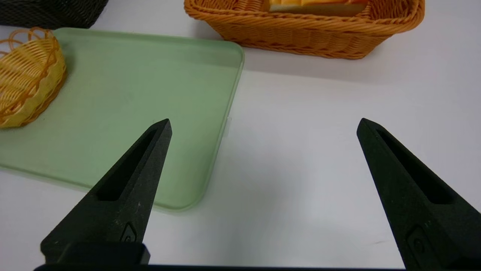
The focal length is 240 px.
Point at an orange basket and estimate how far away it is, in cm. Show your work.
Pixel: (308, 34)
Edge pixels: (214, 29), (410, 29)
Apparent size = 410 - 214 = 196 px
Actual size ≈ 25.0 cm
Distance = focal length × actual size / apparent size = 240 × 25.0 / 196 = 30.6 cm
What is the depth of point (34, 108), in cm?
36.3
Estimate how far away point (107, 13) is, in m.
0.479
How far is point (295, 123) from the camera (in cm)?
32.8
